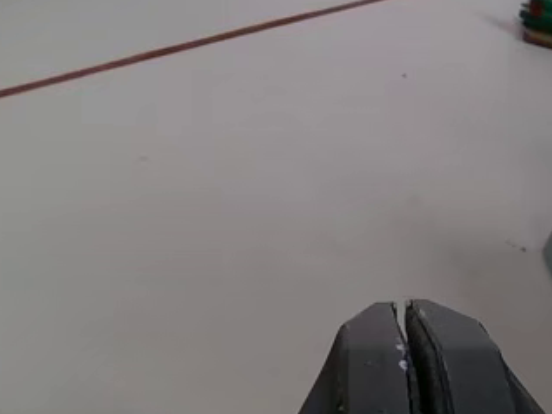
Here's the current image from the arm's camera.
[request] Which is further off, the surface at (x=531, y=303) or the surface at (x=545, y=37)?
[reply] the surface at (x=545, y=37)
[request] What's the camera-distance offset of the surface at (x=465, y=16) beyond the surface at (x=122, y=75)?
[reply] ~86 millimetres
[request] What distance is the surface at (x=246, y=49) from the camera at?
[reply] ~251 millimetres
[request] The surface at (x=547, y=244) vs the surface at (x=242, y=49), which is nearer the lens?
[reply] the surface at (x=547, y=244)
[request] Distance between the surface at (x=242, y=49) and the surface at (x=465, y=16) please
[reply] ~118 millimetres
